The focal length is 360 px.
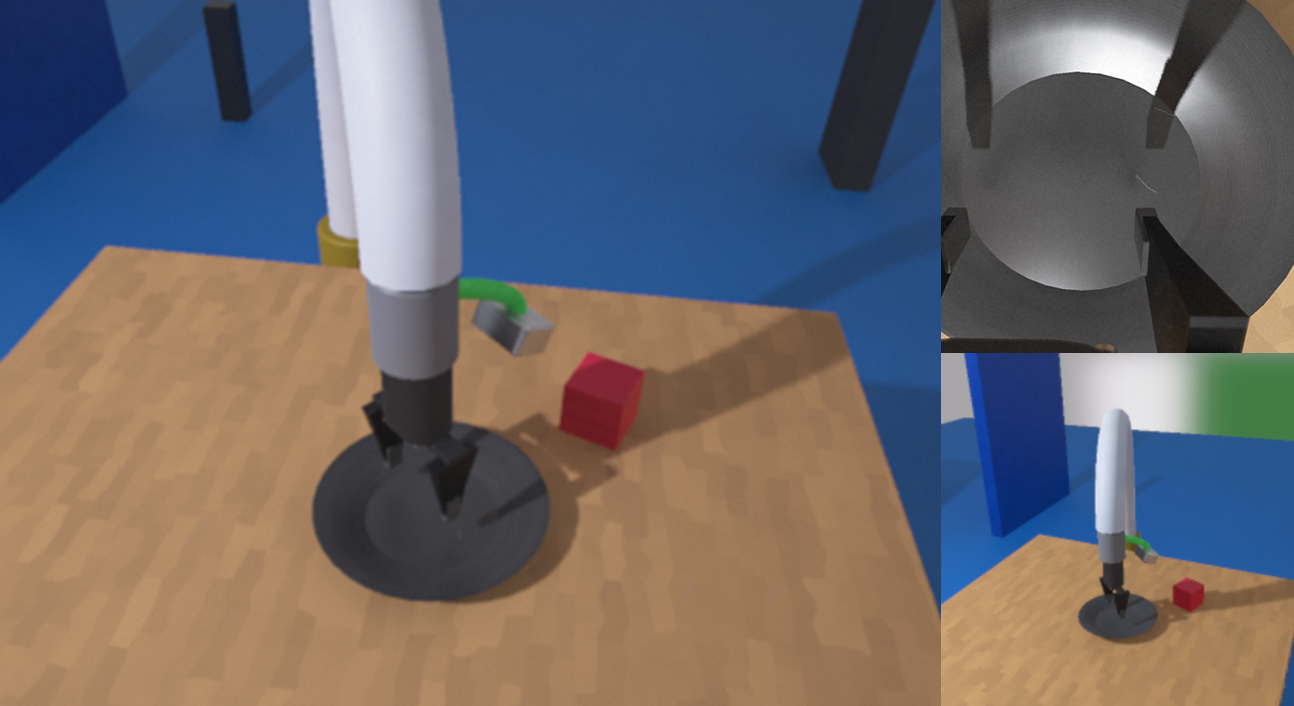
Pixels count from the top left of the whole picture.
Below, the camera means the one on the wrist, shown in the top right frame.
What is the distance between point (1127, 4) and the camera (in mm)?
116

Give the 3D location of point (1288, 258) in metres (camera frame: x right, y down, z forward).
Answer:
(0.067, 0.033, 0.151)

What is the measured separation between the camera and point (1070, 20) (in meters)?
0.119

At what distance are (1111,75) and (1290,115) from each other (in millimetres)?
64

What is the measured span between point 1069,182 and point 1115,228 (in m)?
0.030

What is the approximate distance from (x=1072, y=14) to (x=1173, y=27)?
0.111 feet

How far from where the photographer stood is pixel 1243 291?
16.0 cm

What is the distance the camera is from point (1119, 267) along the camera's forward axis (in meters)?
0.167

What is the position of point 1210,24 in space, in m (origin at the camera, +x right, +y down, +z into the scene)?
(0.029, -0.049, 0.119)

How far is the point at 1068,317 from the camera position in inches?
6.68

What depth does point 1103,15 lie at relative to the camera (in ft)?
0.389

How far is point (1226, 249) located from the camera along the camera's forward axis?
0.520 feet

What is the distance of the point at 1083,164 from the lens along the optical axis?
0.147m
